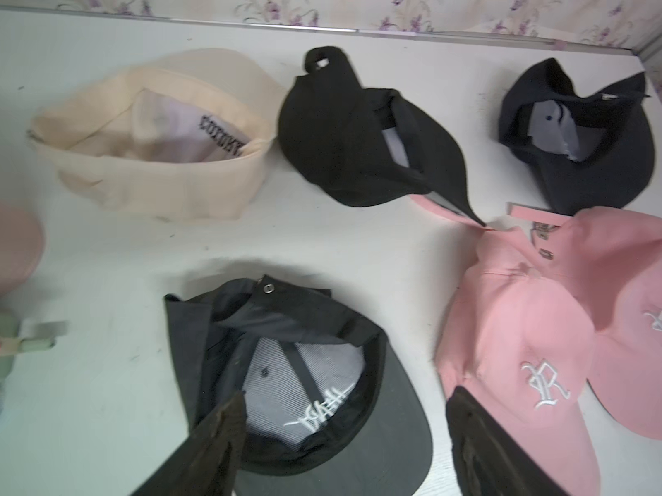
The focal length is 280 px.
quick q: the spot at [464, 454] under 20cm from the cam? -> yep
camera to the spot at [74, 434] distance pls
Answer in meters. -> around 0.265m
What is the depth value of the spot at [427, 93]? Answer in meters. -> around 0.424m
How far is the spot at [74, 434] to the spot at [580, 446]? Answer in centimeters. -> around 48.6cm
